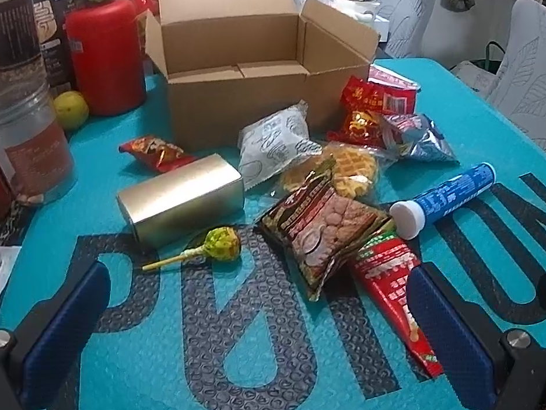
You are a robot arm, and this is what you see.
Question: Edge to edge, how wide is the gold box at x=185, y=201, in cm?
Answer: About 5.5cm across.

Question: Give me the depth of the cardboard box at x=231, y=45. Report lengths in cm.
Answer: 57.5cm or so.

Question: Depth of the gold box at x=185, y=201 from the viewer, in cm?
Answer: Somewhere near 27.8cm.

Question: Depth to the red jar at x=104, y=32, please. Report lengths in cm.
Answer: Looks like 40.9cm.

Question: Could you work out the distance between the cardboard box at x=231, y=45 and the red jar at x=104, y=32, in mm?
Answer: Somewhere around 227mm.

